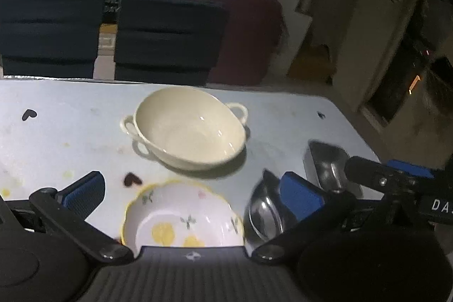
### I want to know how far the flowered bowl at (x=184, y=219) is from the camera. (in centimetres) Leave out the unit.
35

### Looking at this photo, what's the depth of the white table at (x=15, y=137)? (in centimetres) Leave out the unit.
37

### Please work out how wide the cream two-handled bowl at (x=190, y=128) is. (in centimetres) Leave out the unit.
19

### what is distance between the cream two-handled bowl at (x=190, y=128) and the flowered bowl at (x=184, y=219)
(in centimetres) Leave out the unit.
19

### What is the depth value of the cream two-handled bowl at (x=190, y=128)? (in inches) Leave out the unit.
20

